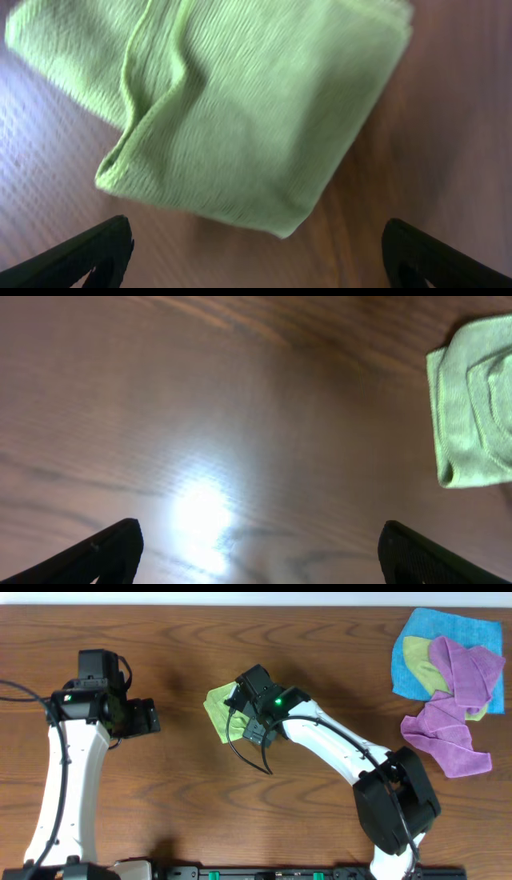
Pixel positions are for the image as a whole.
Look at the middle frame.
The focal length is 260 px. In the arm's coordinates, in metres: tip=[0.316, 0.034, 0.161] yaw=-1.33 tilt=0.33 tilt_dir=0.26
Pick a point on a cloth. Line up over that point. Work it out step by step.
Cloth: at (472, 408)
Spot straight below the gripper: (257, 453)
Gap right in the image ~ 0.203 m
Gap up in the image ~ 0.048 m
Image right, in the arm's axes = (cos(yaw), sin(yaw)) = (cos(-1.33), sin(-1.33)) = (0.238, -0.971)
Image up, in the arm's axes = (-sin(yaw), cos(yaw)) = (0.971, 0.238)
Move = gap right * image right + gap up * image up = 0.203 * (0.238, -0.971) + 0.048 * (0.971, 0.238) = (0.095, -0.186) m
Target = tip + move = (0.316, 0.034) + (0.095, -0.186) = (0.411, -0.152) m
Length of the move = sqrt(0.095**2 + (-0.186)**2) = 0.209 m
Lined up already (within 0.02 m)? 0.209 >= 0.02, so no
